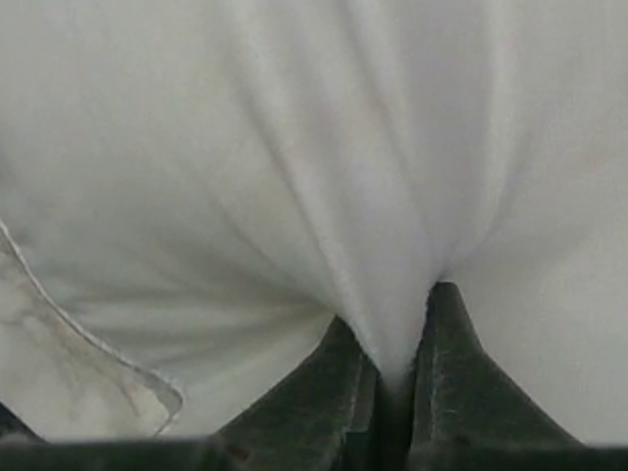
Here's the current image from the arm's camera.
Pick the nearer of the surface at (267, 252) and the surface at (106, 366). Use a full sentence.
Of the surface at (267, 252) and the surface at (106, 366), nearest the camera position is the surface at (267, 252).

What distance is the surface at (98, 47) from the camera at? Answer in cm. Use a full sentence.
Along the camera's viewing axis, the surface at (98, 47) is 14.2 cm out.

How far into the scene is the surface at (356, 340), counting from the camera? Answer in cm. Use a full sentence.
Seen from the camera, the surface at (356, 340) lies at a depth of 11.1 cm.

Compute the depth of the surface at (127, 271) in camera coordinates. Answer in cm. Use a full sentence.
The z-distance from the camera to the surface at (127, 271) is 16.1 cm.

What's the distance from my viewpoint to the surface at (511, 405)? Answer in cm. Use a full sentence.
In camera coordinates, the surface at (511, 405) has a depth of 8.6 cm.

dist the surface at (127, 271) to the surface at (106, 366)? Answer in cm. Use a full sentence.
The straight-line distance between the surface at (127, 271) and the surface at (106, 366) is 29.4 cm.

Give me the depth of the surface at (82, 376). Answer in cm. Tell me briefly.
The camera depth at the surface at (82, 376) is 44.1 cm.

Estimate how far the surface at (98, 47) lies from the surface at (267, 252) in the physical scene. Answer in cm. Use a full sentence.
From the surface at (267, 252) to the surface at (98, 47) it is 4.6 cm.

